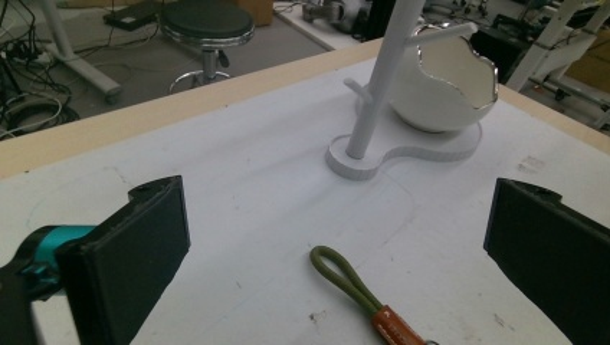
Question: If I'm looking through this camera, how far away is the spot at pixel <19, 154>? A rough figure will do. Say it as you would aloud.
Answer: two hundred eighty-one millimetres

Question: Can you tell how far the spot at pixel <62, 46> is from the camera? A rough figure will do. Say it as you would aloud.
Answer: one thousand three hundred eighty-four millimetres

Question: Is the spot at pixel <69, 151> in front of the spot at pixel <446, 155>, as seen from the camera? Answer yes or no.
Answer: yes

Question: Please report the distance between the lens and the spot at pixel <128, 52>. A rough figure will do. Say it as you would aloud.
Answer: one thousand six hundred seventy-four millimetres

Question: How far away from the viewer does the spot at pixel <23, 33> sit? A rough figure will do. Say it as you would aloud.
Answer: one thousand four hundred eighty-eight millimetres

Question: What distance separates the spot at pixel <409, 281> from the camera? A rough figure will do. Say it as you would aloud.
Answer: two hundred fifty-one millimetres

